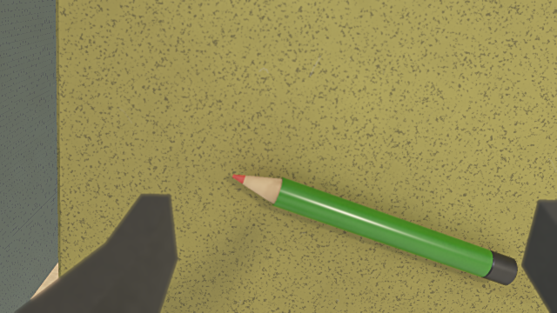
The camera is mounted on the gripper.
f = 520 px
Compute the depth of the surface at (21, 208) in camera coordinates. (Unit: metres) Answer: It's roughly 0.909 metres from the lens.
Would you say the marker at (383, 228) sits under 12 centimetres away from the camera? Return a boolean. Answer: false
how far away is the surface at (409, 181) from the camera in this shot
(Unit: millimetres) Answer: Maybe 236 millimetres.
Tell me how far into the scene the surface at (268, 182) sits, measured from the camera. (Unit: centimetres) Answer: The camera is 22.5 centimetres from the surface at (268, 182).
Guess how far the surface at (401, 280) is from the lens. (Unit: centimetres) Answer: 25.2 centimetres or so.
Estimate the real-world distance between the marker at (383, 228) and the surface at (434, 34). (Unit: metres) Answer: About 0.085 metres apart.
